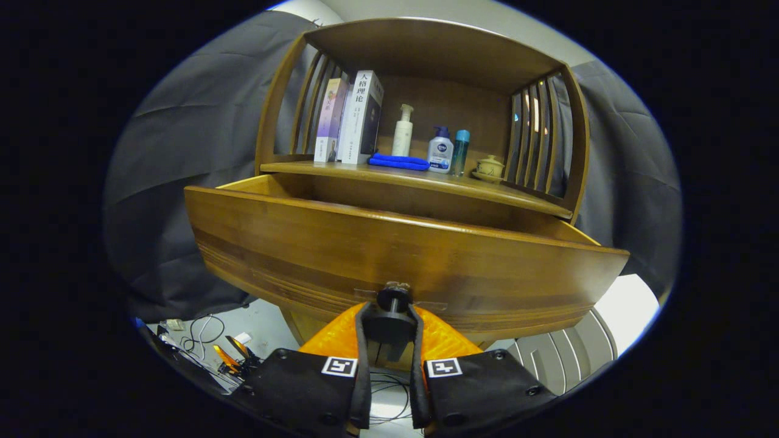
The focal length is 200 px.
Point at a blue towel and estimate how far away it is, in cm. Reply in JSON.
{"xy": [412, 163], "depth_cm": 42.5}
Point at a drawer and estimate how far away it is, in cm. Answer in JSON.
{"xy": [501, 274], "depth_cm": 13.5}
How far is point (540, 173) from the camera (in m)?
0.34
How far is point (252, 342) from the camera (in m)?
0.51
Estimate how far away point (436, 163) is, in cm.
46.0
